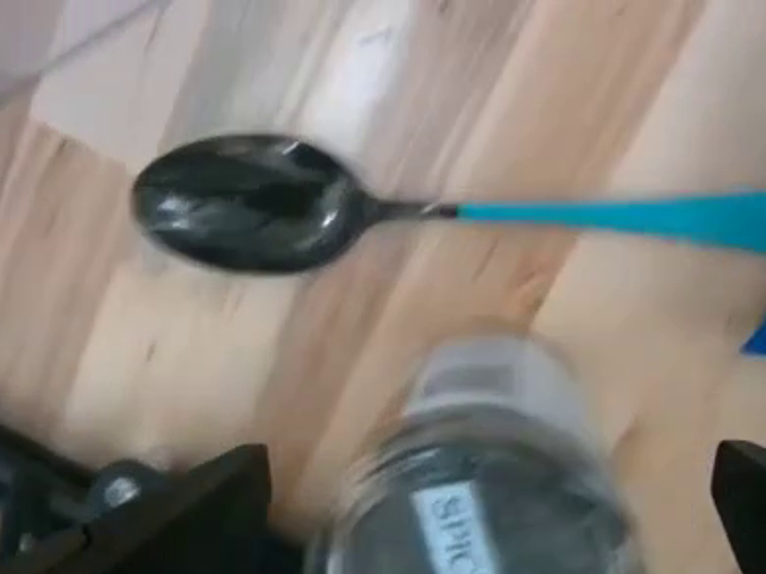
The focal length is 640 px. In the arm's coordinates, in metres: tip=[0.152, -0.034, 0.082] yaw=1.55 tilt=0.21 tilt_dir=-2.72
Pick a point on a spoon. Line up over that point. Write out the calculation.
Spoon: at (250, 199)
Where the gripper would land: (505, 368)
Gap right in the image ≈ -0.075 m
Gap up in the image ≈ 0.053 m
Image right, in the arm's axes = (cos(yaw), sin(yaw)) = (cos(1.55), sin(1.55)) = (0.021, 1.000)
Image up, in the arm's axes = (-sin(yaw), cos(yaw)) = (-1.000, 0.021)
Move = gap right · image right + gap up · image up = -0.075 · (0.021, 1.000) + 0.053 · (-1.000, 0.021) = (-0.055, -0.074) m
Target = tip + move = (0.152, -0.034) + (-0.055, -0.074) = (0.097, -0.108) m
Distance to move = √((-0.055)² + (-0.074)²) = 0.092 m
Lined up before the move (within 0.02 m)? 0.092 ≥ 0.02, so no
